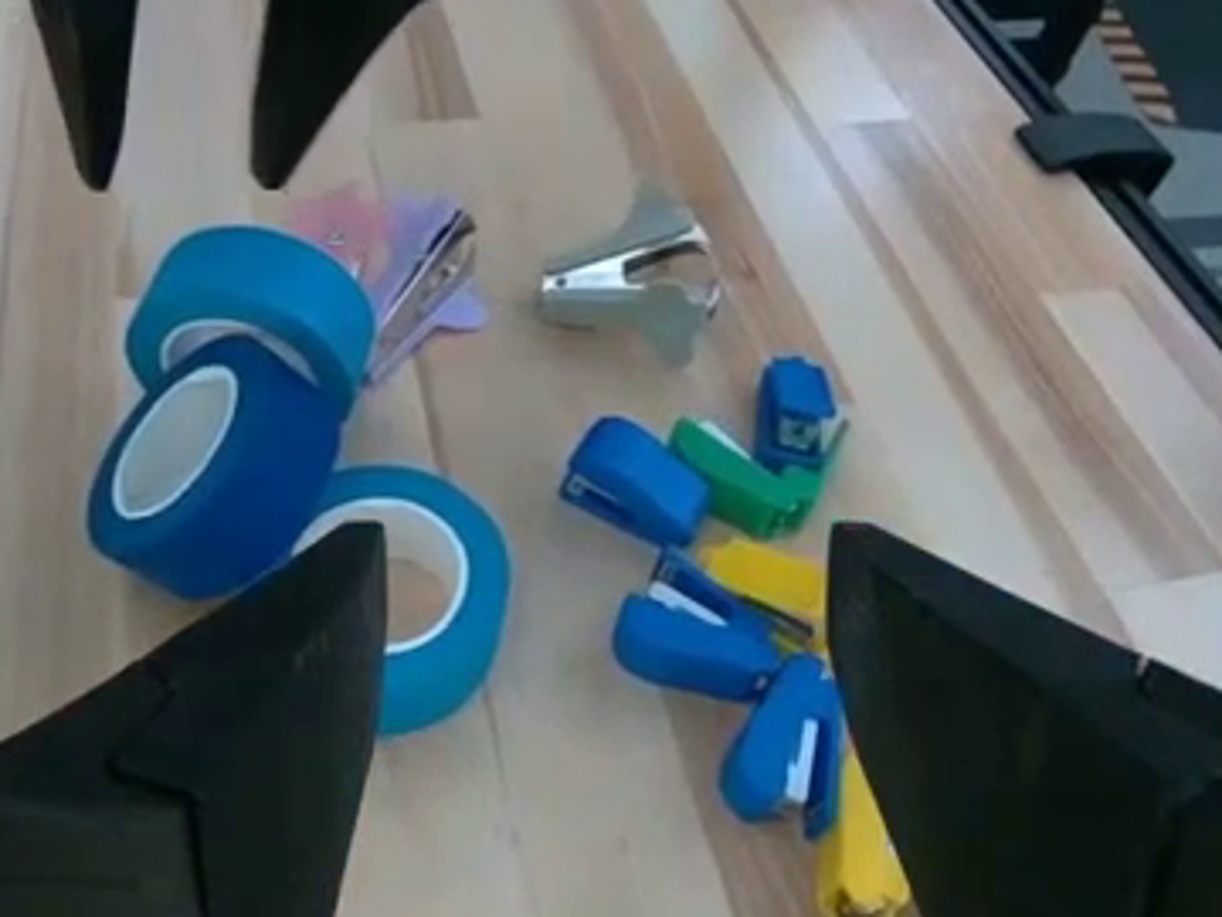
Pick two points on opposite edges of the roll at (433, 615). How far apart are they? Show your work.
Real size ≈ 6.3 cm
Endpoints: (367, 467), (469, 697)
Size in the image = √((469 − 367)² + (697 − 467)²) = 252 px
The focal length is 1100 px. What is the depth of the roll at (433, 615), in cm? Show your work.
Depth = focal length × real size ÷ size in the image = 1100 × 6.3 ÷ 252 = 27.5 cm
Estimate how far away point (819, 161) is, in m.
0.423
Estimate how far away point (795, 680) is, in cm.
26.1
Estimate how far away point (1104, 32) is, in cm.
211.3
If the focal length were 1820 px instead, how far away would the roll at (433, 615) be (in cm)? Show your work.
Depth = focal length × real size ÷ size in the image = 1820 × 6.3 ÷ 252 = 45.5 cm
